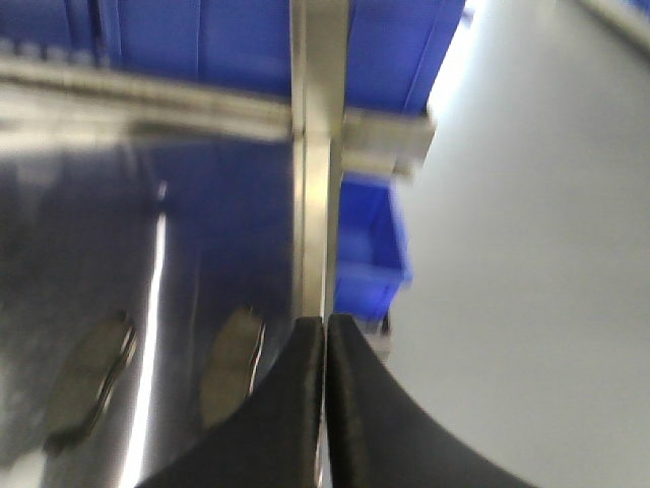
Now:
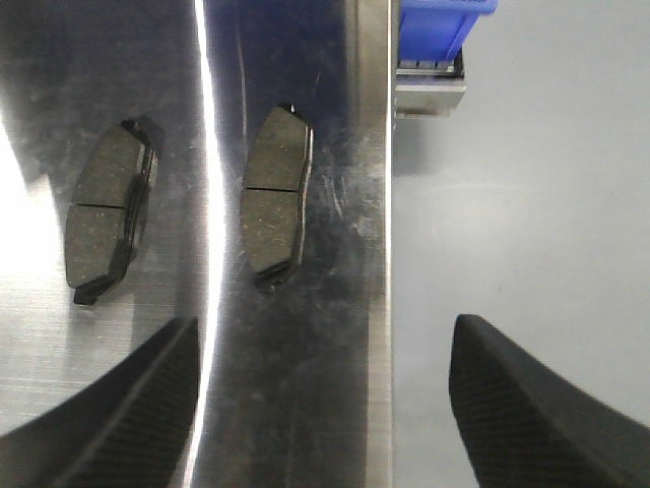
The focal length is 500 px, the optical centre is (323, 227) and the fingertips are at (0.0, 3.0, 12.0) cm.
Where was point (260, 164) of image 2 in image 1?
[222, 345]
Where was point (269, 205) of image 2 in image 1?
[226, 374]
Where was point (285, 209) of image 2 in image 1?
[238, 378]
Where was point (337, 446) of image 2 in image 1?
out of view
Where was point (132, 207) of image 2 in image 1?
[110, 376]
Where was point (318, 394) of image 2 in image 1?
out of view
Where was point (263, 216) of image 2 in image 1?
[220, 381]
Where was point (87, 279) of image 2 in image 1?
[63, 425]
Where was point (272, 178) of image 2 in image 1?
[231, 354]
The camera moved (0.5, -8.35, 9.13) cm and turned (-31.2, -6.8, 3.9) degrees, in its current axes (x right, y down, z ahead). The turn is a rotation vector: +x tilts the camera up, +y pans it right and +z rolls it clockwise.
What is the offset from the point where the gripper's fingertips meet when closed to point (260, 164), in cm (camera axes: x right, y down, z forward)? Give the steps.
Match in image 1: (222, 345)
Lens distortion: small
Without the rotation = (222, 345) rotated by (31.2, 6.8, -3.9) degrees = (281, 70)
Parallax in y = 70 − 164 = -94 px
Pixels from centre = 70 − 227 = -157 px
Depth = (focal length × move down − pixels from centre × move ahead) ÷ parallax = (500 × (-8.35) − (-157) × 9.13) ÷ (-94) = (-4175 − (-1433.41)) ÷ (-94) = -2741.59 ÷ (-94) = 29.2 cm
Right of the camera = (x − centre x) × depth ÷ focal length = (260 − 323) × 29.2 ÷ 500 = -3.7 cm
Down from the camera = (y − centre y) × depth ÷ focal length = (164 − 227) × 29.2 ÷ 500 = -3.7 cm
Offset = (right, down, depth) − fingertips = (-3.7, -3.7, 29.2) − (0.0, 3.0, 12.0) = (-3.7, -6.7, 17.2) cm
Would closing now pinch that exact spot? no
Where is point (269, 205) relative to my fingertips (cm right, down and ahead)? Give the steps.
Match in image 1: (226, 374)
Lens distortion: small
Without the rotation = (226, 374) rotated by (31.2, 6.8, -3.9) degrees = (289, 99)
Parallax in y = 99 − 205 = -106 px
Pixels from centre = 99 − 227 = -128 px
Depth = (focal length × move down − pixels from centre × move ahead) ÷ parallax = (500 × (-8.35) − (-128) × 9.13) ÷ (-106) = (-4175 − (-1168.64)) ÷ (-106) = -3006.36 ÷ (-106) = 28.4 cm
Right of the camera = (x − centre x) × depth ÷ focal length = (269 − 323) × 28.4 ÷ 500 = -3.1 cm
Down from the camera = (y − centre y) × depth ÷ focal length = (205 − 227) × 28.4 ÷ 500 = -1.2 cm
Offset = (right, down, depth) − fingertips = (-3.1, -1.2, 28.4) − (0.0, 3.0, 12.0) = (-3.1, -4.2, 16.4) cm
Would closing now pinch that exact spot? no
